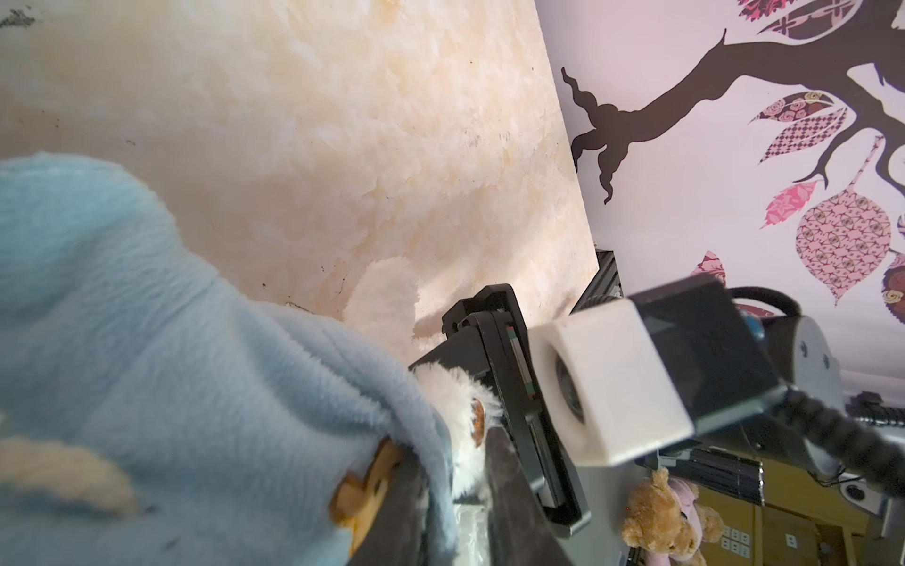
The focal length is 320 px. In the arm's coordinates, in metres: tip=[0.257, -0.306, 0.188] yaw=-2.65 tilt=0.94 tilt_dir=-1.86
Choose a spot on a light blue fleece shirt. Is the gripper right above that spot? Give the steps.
Light blue fleece shirt: pixel (114, 333)
Where the gripper would land: (277, 377)
Error right in the picture: about -0.075 m
Error up in the picture: about 0.033 m
Picture right, in the arm's axes = (cos(yaw), sin(yaw)) = (cos(-2.65), sin(-2.65)) = (-0.882, -0.472)
Picture up, in the arm's axes = (-sin(yaw), cos(yaw)) = (0.472, -0.882)
Move = error right * picture right + error up * picture up = -0.075 * (-0.882, -0.472) + 0.033 * (0.472, -0.882) = (0.082, 0.006) m
New position = tip + move = (0.257, -0.306) + (0.082, 0.006) = (0.339, -0.300) m
Distance to move = sqrt(0.082^2 + 0.006^2) = 0.082 m
Lined up (within 0.02 m)? 0.082 >= 0.02, so no
